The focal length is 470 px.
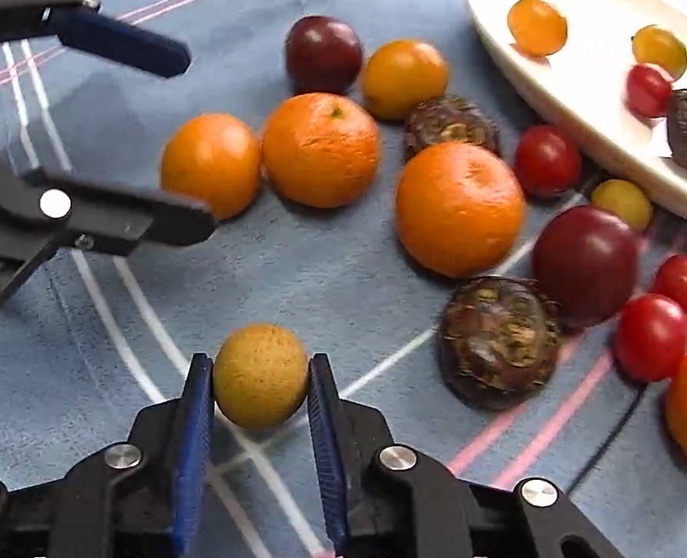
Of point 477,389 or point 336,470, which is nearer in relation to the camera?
point 336,470

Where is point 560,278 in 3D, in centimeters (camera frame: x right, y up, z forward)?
(7.0, -0.1, 14.1)

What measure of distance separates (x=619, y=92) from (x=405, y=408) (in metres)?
0.23

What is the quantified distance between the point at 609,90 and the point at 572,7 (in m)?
0.10

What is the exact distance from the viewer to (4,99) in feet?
0.67

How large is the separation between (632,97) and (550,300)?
0.499 feet

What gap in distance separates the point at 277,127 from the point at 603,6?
300mm

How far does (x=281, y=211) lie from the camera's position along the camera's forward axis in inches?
6.79

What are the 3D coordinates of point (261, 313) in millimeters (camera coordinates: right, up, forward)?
(-26, -11, 150)

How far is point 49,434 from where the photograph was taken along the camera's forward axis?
117 mm

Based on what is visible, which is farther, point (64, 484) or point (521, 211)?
point (521, 211)

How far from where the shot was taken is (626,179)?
173mm

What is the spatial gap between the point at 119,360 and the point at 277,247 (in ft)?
0.22

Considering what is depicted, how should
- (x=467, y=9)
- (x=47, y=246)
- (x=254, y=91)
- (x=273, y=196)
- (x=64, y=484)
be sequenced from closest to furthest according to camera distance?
(x=64, y=484), (x=47, y=246), (x=273, y=196), (x=254, y=91), (x=467, y=9)

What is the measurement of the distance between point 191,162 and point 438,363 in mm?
104

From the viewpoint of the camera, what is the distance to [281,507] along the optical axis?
119 mm

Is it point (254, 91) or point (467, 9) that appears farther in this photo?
point (467, 9)

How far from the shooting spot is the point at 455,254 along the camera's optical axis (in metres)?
0.15

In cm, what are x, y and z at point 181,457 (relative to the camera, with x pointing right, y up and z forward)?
(-2.8, -3.3, 7.7)

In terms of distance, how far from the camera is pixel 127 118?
0.643ft

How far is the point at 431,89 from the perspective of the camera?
7.43 inches

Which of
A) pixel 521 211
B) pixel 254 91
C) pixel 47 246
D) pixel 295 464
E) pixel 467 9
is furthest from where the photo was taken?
pixel 467 9

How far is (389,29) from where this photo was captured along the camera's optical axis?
0.25 metres
